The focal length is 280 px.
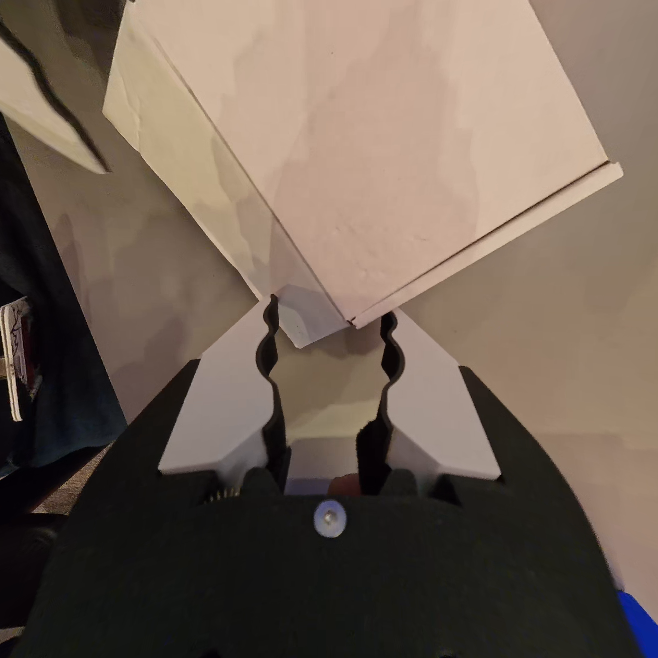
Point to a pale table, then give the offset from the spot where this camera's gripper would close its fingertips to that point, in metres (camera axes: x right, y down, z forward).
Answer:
(534, 391), offset (0.125, 0.053, 0.016)

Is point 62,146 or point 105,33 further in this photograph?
point 105,33

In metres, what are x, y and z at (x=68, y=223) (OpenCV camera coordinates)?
(-0.182, -0.073, 0.192)

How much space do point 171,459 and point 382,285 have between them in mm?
93

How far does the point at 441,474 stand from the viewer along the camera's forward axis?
6.2cm

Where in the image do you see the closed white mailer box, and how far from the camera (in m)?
[356, 149], 0.103 m

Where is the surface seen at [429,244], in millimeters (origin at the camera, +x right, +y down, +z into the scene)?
(39, -33, 108)

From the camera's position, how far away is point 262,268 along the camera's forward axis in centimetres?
14.2

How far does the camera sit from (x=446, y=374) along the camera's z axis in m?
0.09

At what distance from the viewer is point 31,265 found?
201 mm

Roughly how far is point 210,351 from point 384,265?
0.245 ft

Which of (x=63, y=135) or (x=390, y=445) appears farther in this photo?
(x=63, y=135)

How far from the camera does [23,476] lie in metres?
0.28

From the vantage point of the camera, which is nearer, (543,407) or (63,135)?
(63,135)

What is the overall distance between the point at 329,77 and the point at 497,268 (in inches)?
4.89

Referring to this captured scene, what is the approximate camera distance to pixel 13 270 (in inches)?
7.70

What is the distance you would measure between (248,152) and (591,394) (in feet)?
0.73

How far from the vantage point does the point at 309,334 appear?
15.0cm

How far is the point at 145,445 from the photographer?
6.6cm
